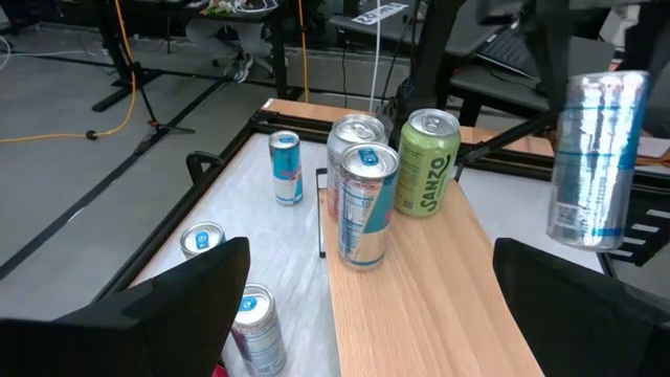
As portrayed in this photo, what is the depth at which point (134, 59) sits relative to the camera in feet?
10.58

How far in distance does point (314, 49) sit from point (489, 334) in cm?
324.2

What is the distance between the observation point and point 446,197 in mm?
459

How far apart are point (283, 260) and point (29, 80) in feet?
11.82

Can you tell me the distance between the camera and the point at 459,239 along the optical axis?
15.92 inches

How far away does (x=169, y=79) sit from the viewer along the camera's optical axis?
2941 mm

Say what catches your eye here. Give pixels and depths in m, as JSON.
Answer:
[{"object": "green can", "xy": [428, 161], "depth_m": 0.365}]

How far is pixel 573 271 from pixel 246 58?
313.4 cm

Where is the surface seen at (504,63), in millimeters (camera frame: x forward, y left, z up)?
(951, -470, 363)

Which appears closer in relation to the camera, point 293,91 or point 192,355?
point 192,355

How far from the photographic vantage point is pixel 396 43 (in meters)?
0.99

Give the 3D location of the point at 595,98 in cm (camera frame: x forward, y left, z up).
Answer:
(25.0, -19.2, 6.9)

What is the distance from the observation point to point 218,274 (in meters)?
0.09

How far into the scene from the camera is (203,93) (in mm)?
2750

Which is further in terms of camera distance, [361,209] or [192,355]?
[361,209]

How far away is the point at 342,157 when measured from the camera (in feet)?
0.98

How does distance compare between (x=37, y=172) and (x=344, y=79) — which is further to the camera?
(x=344, y=79)

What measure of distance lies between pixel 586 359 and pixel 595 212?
24.6 centimetres
